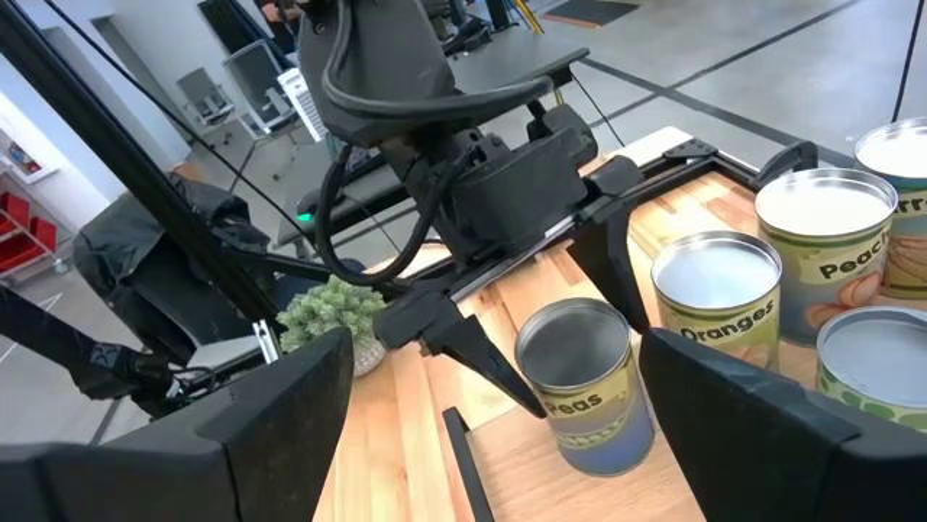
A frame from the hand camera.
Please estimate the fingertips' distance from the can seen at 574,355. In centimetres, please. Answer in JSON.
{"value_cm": 17.3}

